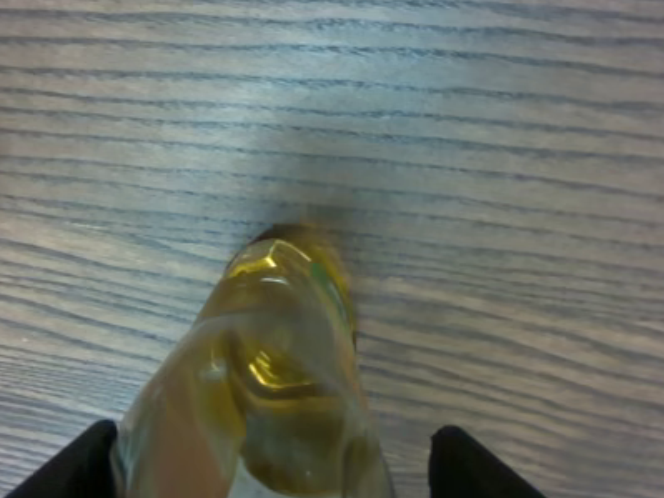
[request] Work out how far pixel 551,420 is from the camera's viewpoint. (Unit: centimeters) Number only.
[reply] 21
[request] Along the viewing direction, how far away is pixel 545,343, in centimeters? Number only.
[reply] 21
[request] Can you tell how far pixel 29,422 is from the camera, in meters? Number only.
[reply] 0.20
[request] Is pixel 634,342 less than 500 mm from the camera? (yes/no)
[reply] yes
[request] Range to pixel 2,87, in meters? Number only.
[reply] 0.18
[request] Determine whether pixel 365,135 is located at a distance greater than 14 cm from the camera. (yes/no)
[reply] yes
